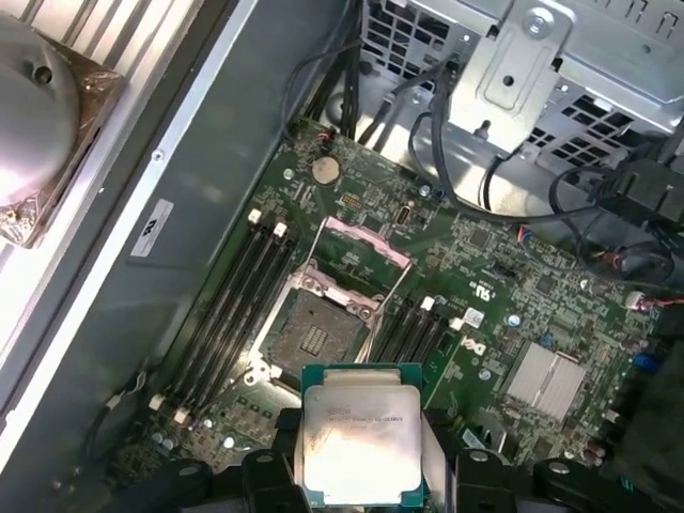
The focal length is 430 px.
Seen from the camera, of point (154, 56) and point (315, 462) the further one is point (154, 56).
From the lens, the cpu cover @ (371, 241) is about thirty-one centimetres away.
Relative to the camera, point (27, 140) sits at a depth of twenty-nine centimetres.
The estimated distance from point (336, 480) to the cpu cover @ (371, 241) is eighteen centimetres.
